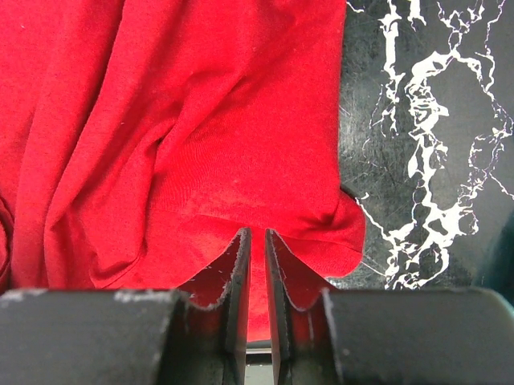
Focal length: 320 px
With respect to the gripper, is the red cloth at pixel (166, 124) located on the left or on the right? For the red cloth at pixel (166, 124), it's left.
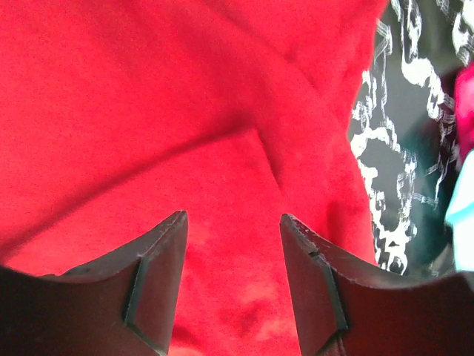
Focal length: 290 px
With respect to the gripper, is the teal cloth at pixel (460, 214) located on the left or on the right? For the teal cloth at pixel (460, 214), it's right.
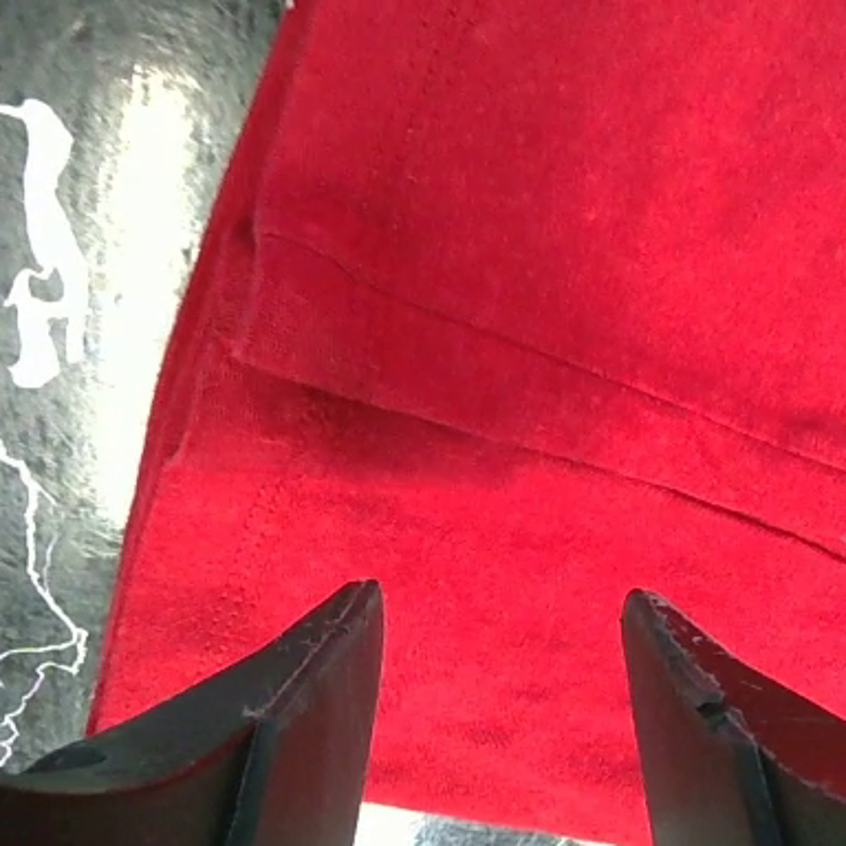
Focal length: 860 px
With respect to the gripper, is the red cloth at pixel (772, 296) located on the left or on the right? For the red cloth at pixel (772, 296), it's right.
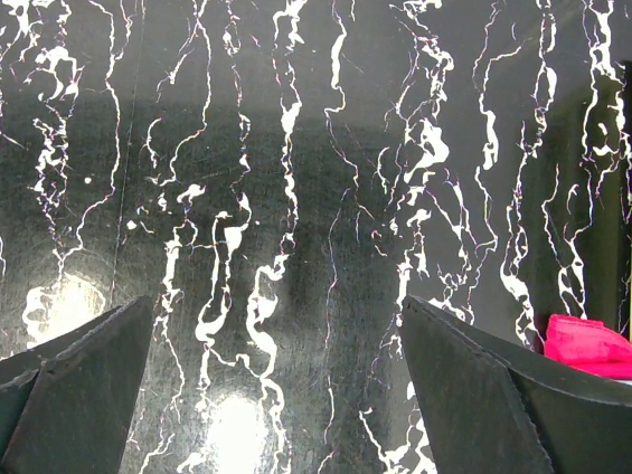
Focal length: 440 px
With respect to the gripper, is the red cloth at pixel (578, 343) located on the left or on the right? For the red cloth at pixel (578, 343), it's right.
